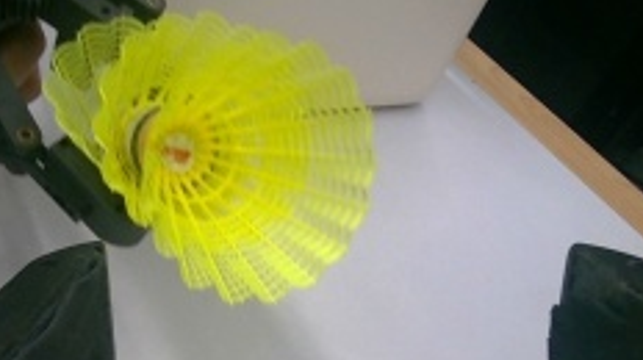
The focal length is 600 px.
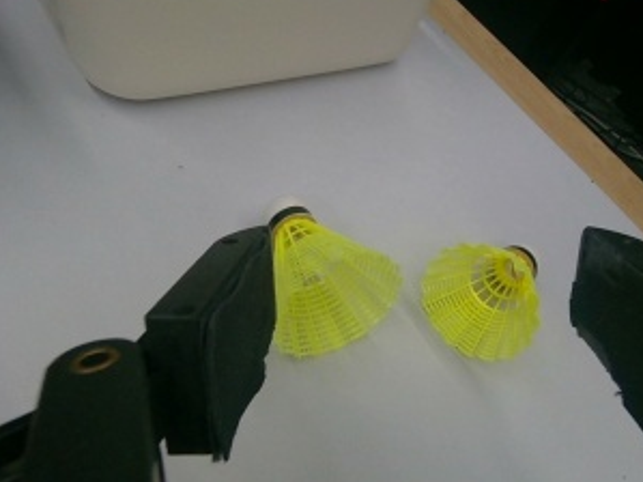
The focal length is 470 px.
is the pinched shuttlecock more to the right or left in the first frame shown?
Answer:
left
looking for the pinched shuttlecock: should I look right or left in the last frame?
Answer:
right
